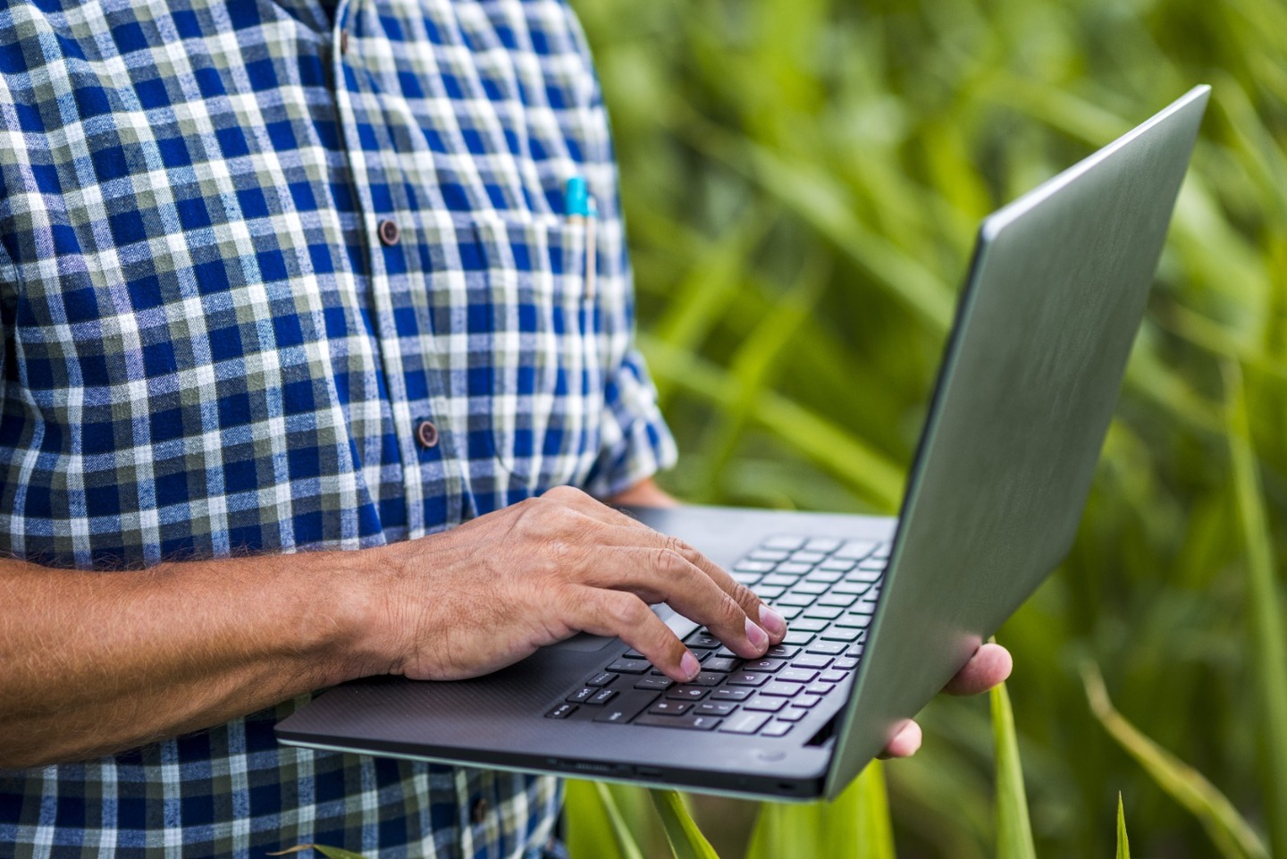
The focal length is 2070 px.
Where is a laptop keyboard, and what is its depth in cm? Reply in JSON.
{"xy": [772, 679], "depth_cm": 83.5}
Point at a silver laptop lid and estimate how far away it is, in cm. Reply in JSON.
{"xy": [1017, 416], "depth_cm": 76.3}
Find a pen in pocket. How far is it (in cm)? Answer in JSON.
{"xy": [585, 223], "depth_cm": 108.7}
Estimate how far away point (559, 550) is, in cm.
85.3
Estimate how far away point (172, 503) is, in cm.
89.7
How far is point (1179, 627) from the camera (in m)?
1.392
